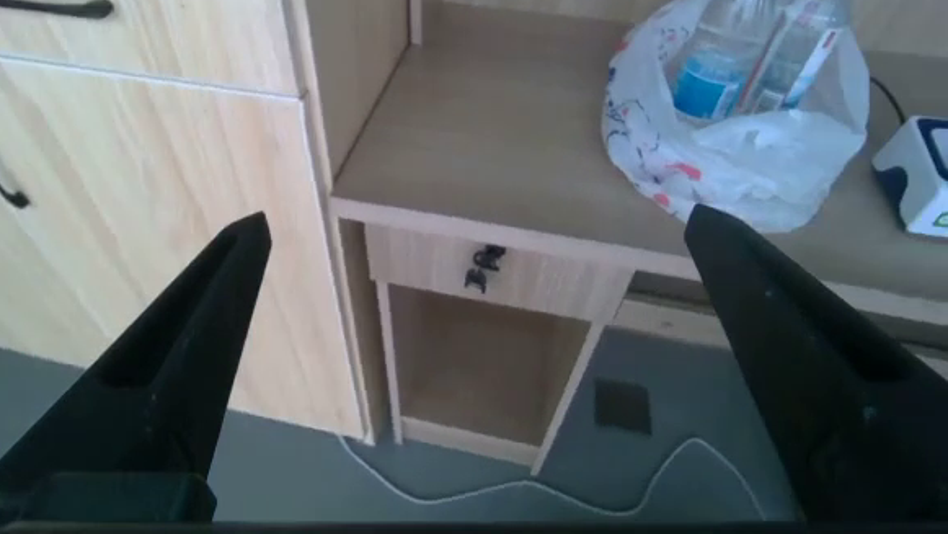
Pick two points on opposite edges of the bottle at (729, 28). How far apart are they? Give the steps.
Real span ~ 6.4 cm
Opposite edges: (704, 12), (761, 50)
Apparent span = sqrt((761 - 704)**2 + (50 - 12)**2) = 69 px
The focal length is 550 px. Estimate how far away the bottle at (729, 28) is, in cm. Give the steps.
Depth = focal length * real span / apparent span = 550 * 6.4 / 69 = 51.0 cm
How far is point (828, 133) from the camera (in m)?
0.461
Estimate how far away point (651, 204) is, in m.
0.545
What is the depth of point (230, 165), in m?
0.546
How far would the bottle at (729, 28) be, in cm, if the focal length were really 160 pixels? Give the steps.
Depth = focal length * real span / apparent span = 160 * 6.4 / 69 = 14.8 cm
